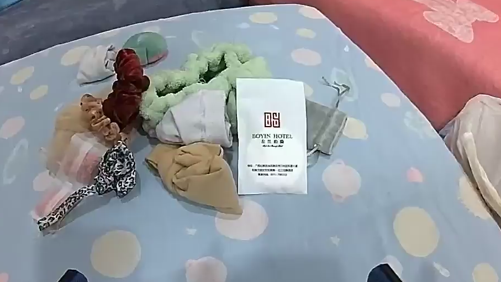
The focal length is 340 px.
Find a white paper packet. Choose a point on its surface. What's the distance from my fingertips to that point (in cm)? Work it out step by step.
Where the fingertips would meet: at (224, 258), depth ≈ 13.1 cm
White paper packet: at (272, 137), depth ≈ 32.1 cm
Ahead = object depth - fingertip depth = 32.1 - 13.1 = 19.0 cm
Right of the fingertips ≈ 4.5 cm
Down from the fingertips ≈ -6.5 cm
Straight-line distance = sqrt(ahead^2 + right^2 + down^2) = sqrt(19.0^2 + 4.5^2 + (-6.5)^2) = 20.6 cm
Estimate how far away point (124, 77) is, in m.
0.32
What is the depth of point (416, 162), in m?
0.34
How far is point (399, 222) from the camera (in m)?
0.29
